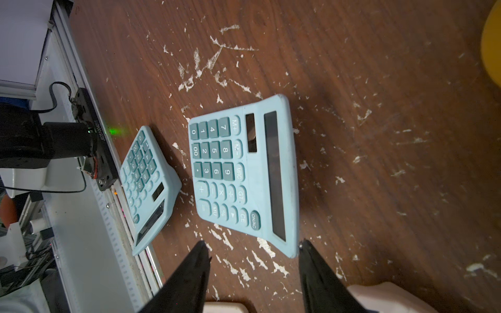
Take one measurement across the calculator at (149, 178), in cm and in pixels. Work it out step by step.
Physical size ≈ 14.7 cm
Edges: (141, 127), (159, 231)
Size in pixels = √((159 − 141)² + (231 − 127)²) = 106 px
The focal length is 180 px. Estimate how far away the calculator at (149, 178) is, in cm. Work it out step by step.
Distance from the camera = focal length × physical size ÷ size in pixels = 180 × 14.7 ÷ 106 = 25.0 cm
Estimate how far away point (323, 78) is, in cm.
14.9
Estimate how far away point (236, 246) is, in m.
0.218
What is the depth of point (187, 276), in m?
0.073
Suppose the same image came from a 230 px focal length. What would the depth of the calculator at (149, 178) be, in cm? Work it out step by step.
Distance from the camera = focal length × physical size ÷ size in pixels = 230 × 14.7 ÷ 106 = 31.9 cm
